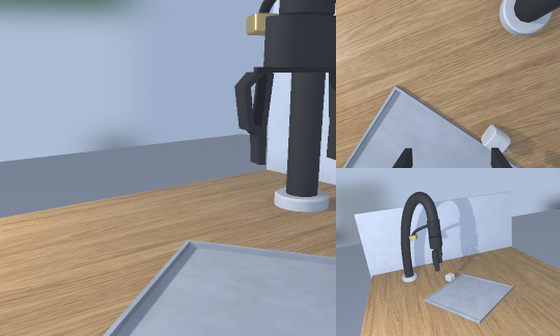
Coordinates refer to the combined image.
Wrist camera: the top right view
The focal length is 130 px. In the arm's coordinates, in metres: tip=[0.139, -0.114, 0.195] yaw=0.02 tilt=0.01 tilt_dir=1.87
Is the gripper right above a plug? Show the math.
Plug: pixel (495, 139)
Where the gripper would land: (451, 118)
Gap right in the picture ~ 0.082 m
Gap up in the picture ~ -0.027 m
Picture right, in the arm's axes = (cos(yaw), sin(yaw)) = (cos(0.02), sin(0.02)) = (1.000, 0.020)
Picture up, in the arm's axes = (-sin(yaw), cos(yaw)) = (-0.020, 1.000)
Move = gap right * picture right + gap up * picture up = 0.082 * (1.000, 0.020) + (-0.027) * (-0.020, 1.000) = (0.083, -0.025) m
Target = tip + move = (0.139, -0.114) + (0.083, -0.025) = (0.222, -0.139) m
Distance to move = sqrt(0.083**2 + (-0.025)**2) = 0.087 m
Lined up (within 0.02 m)? 0.087 >= 0.02, so no
